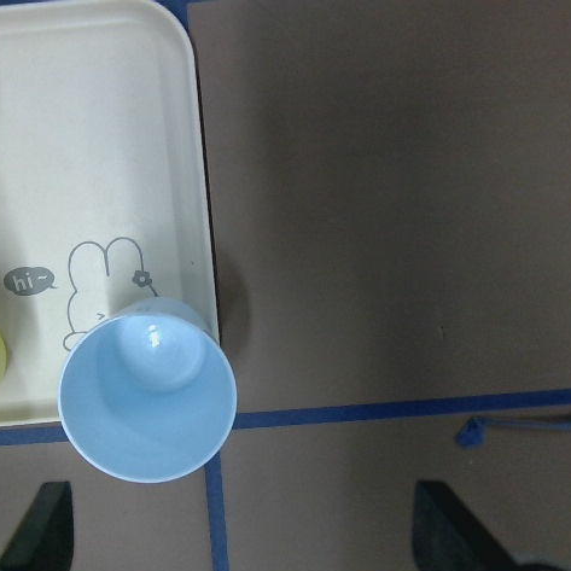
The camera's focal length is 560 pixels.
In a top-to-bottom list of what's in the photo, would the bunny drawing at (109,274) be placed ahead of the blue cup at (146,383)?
yes
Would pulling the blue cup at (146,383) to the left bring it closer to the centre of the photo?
no
